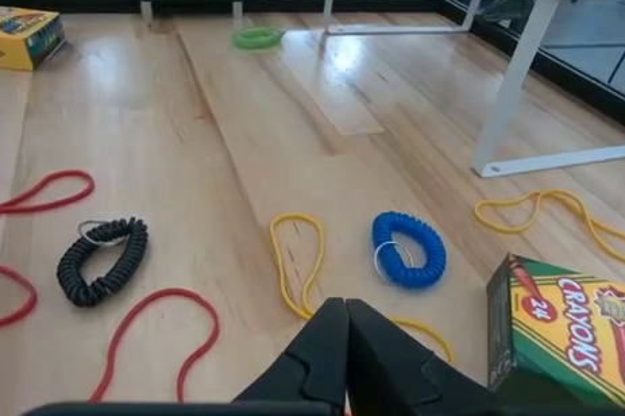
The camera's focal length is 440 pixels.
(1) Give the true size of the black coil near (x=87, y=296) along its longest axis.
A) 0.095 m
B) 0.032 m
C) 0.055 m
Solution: C) 0.055 m
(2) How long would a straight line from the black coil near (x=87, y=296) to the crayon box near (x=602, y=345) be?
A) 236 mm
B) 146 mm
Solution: A) 236 mm
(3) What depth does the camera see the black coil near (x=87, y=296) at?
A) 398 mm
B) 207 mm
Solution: B) 207 mm
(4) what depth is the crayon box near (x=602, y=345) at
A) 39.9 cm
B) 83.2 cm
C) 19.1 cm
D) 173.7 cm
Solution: C) 19.1 cm
